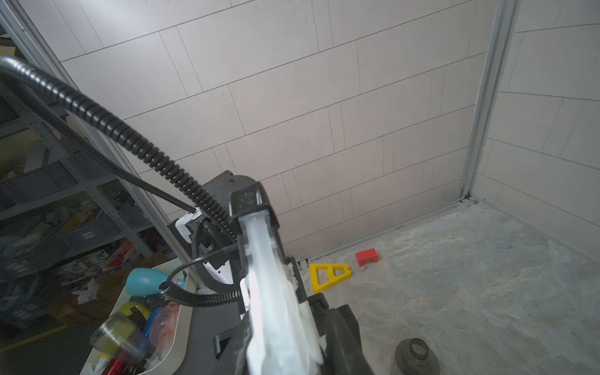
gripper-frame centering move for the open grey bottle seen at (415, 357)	right: 8 inches, down: 11 inches
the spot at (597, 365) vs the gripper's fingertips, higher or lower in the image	lower
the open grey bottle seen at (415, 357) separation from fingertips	15 inches
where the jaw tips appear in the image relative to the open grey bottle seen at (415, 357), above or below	above
